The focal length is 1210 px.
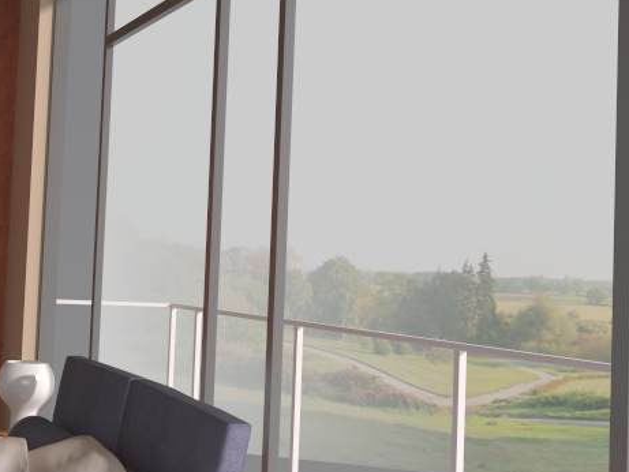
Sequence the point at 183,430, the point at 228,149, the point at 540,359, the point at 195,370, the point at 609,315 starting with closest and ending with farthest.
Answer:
the point at 183,430 → the point at 540,359 → the point at 195,370 → the point at 609,315 → the point at 228,149

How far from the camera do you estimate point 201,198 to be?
2438 cm

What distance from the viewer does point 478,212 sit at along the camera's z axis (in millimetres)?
23017

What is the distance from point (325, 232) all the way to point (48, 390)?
19.2 m

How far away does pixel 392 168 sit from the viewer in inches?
923

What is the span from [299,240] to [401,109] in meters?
3.22

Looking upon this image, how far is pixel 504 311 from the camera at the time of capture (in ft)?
74.9

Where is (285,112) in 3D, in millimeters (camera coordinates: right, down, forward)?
(-92, -394, 3862)

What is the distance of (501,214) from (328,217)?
10.8ft

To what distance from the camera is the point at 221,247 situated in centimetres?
2424

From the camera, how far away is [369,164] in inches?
928

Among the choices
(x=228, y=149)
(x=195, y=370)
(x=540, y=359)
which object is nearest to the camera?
(x=540, y=359)

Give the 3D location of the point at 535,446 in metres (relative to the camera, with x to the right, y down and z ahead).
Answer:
(3.95, 3.80, 22.61)

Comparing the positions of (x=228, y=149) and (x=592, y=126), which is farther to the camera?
(x=228, y=149)

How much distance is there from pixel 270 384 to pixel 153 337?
21007 mm

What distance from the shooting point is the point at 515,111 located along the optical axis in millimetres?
22916

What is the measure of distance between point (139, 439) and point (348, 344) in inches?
794

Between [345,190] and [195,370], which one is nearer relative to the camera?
[195,370]

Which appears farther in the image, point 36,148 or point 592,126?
point 592,126

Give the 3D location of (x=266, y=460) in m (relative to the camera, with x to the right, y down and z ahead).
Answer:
(-0.15, 0.70, 3.83)

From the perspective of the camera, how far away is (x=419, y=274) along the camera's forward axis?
23250 mm

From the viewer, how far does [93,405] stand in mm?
3957

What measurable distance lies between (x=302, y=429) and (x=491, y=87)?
744 centimetres
